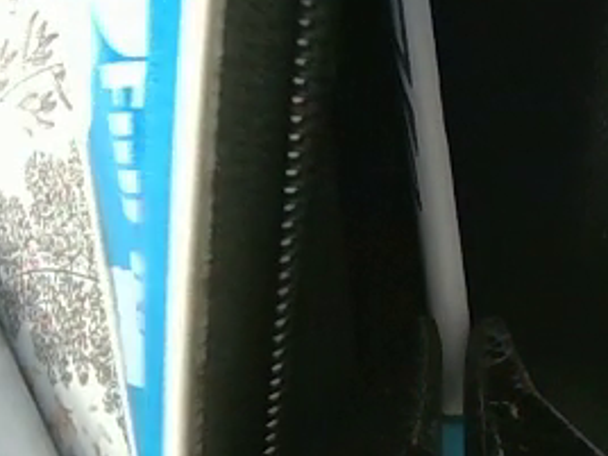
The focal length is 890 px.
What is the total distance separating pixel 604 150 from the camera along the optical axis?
0.131 m

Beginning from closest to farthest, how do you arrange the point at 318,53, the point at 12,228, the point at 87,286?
the point at 318,53
the point at 87,286
the point at 12,228

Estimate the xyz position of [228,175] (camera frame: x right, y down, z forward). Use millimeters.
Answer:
(-8, -6, 101)

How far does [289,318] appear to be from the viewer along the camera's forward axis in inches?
4.22

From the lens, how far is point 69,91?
0.937 ft

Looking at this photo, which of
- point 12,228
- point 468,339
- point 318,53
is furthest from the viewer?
point 12,228

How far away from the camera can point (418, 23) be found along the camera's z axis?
0.433 feet

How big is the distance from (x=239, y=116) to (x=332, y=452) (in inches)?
1.48

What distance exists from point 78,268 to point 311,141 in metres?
0.212

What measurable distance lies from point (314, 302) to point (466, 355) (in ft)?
0.084

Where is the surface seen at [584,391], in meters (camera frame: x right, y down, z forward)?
(0.046, 0.027, 0.142)

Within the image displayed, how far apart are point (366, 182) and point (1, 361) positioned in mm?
251

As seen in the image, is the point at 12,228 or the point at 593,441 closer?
the point at 593,441

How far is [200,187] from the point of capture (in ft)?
0.335

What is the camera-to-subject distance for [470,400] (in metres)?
0.102

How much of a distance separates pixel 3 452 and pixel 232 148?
0.256 metres

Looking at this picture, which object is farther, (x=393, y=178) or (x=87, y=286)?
(x=87, y=286)

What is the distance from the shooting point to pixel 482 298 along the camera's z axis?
0.155 metres

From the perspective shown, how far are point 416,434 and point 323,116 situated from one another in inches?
1.48

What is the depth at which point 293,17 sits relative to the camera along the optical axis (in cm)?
9.9

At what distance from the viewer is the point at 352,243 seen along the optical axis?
0.130 metres

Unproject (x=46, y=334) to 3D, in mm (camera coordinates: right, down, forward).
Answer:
(-89, 38, 334)
